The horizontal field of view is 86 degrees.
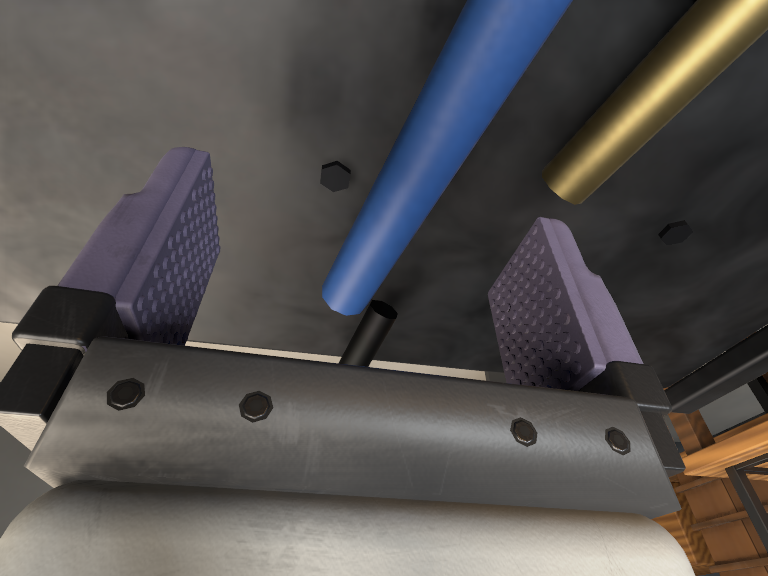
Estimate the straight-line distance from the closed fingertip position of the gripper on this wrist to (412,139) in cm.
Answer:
5.5

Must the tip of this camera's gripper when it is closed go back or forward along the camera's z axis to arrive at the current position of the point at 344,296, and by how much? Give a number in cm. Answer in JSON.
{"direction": "forward", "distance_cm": 10.0}

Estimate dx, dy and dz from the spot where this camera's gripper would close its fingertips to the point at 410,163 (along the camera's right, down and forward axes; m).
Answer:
(0.015, -0.034, 0.037)

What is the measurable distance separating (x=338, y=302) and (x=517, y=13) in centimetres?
15.8

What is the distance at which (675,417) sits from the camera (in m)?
1.273

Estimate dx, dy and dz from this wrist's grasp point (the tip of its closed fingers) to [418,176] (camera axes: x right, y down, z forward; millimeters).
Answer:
(18, -29, 40)

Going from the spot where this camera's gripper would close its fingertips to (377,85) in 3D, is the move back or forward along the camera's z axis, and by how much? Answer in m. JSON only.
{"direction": "forward", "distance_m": 0.040}

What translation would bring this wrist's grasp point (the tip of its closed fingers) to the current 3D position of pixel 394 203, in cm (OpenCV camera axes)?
(0.8, -2.0, 5.1)

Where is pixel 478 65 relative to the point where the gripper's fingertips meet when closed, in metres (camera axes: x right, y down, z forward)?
(0.035, -0.057, 0.007)

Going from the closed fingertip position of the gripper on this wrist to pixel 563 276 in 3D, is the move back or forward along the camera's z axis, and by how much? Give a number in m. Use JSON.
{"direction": "back", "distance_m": 0.022}

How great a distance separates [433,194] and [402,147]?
24 mm

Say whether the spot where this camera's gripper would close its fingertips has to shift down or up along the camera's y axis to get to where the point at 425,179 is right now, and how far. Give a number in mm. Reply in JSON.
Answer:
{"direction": "up", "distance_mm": 28}

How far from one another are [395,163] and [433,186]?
1.9cm

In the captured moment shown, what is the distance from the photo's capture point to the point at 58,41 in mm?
157

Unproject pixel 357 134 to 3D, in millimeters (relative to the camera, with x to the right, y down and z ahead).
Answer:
(-12, -70, 186)

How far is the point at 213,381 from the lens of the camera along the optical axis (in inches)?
2.42

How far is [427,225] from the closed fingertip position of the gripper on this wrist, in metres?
0.103

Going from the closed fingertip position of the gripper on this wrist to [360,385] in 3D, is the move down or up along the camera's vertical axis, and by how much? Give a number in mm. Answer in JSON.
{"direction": "down", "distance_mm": 33}

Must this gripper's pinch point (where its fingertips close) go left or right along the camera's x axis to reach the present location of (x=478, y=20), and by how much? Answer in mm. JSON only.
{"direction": "right", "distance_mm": 34}

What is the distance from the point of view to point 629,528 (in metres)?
0.062
